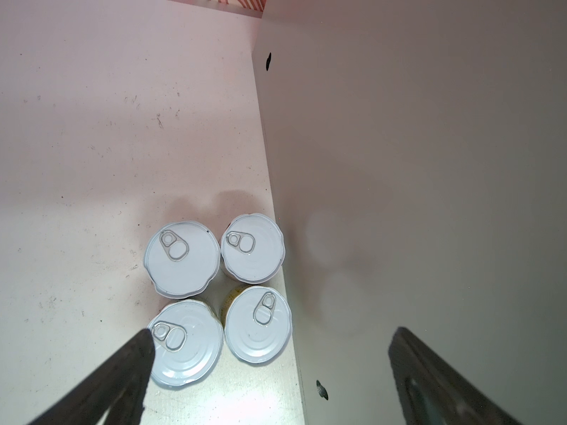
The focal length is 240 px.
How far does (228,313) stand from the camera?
0.805 ft

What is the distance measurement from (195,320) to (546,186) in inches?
10.06

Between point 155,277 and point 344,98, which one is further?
point 155,277

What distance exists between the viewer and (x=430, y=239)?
13.3 centimetres

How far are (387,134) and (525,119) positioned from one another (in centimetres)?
6.7

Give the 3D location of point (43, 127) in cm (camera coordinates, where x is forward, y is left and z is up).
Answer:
(27.2, 29.3, 9.7)

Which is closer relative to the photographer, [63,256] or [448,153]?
[448,153]

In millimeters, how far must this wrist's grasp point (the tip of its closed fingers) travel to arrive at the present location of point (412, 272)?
98

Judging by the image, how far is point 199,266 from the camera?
245 millimetres

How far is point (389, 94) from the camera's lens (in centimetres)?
15.0

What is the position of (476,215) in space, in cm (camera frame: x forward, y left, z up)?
(11.2, -8.6, -0.1)

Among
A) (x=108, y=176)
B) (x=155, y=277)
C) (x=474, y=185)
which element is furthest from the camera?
(x=108, y=176)

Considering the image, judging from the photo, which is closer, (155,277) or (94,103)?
(155,277)

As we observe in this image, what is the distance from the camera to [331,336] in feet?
0.764

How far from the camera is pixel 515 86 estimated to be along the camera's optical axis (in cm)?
9.4

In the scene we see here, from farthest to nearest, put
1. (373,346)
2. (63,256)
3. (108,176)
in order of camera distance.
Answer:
(108,176), (63,256), (373,346)

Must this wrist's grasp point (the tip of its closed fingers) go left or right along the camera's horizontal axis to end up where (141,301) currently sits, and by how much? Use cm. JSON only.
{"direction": "left", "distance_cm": 16.1}

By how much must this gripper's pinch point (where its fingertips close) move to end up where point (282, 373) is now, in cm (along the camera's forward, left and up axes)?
(21.4, -0.4, -14.3)

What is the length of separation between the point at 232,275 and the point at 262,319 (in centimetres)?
5.5

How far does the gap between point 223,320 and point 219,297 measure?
5.1 centimetres

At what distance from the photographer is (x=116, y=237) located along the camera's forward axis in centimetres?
27.5

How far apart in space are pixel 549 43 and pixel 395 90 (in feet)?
0.216

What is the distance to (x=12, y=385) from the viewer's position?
21.9 cm

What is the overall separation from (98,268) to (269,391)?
247 millimetres

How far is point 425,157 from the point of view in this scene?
13.2cm

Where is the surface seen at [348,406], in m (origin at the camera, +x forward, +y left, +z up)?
(0.215, -0.057, -0.159)

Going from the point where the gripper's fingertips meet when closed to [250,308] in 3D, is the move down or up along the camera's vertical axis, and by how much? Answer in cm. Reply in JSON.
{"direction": "down", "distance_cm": 4.6}
